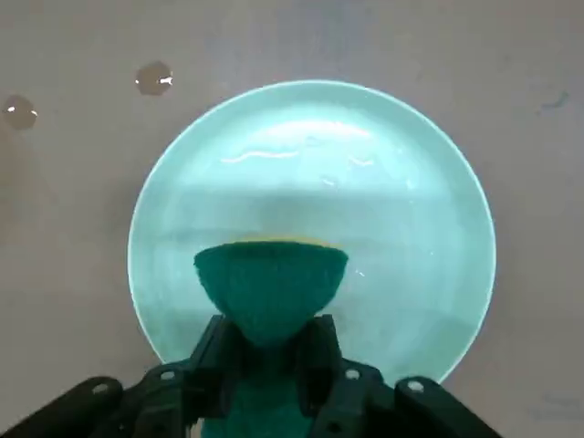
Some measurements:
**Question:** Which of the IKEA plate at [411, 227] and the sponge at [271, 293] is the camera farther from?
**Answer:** The IKEA plate

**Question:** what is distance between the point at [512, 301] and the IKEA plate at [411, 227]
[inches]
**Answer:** About 2.9 in

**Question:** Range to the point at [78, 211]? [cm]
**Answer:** About 19.0 cm

